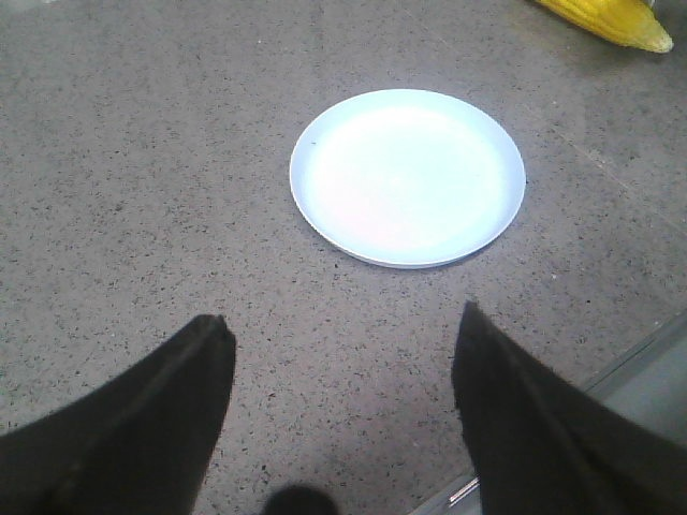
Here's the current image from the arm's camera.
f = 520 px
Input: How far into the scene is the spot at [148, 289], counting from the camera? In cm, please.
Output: 37.7cm, roughly.
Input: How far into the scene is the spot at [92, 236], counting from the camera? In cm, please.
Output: 40.6cm, roughly.
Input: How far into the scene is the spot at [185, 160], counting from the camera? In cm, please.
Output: 45.1cm, roughly.
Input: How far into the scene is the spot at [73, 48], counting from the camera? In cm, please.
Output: 54.9cm, roughly.
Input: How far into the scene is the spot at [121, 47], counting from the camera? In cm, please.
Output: 54.8cm, roughly.
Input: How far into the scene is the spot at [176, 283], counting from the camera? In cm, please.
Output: 37.9cm, roughly.
